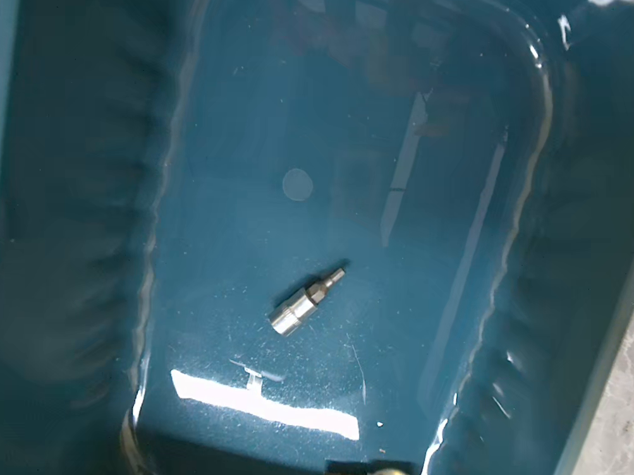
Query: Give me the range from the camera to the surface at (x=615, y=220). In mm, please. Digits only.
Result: 111
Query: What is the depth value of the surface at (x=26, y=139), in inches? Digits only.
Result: 4.8
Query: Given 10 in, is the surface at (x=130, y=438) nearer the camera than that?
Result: Yep.
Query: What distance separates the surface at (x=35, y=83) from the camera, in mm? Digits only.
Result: 119
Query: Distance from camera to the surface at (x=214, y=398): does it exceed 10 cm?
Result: Yep.
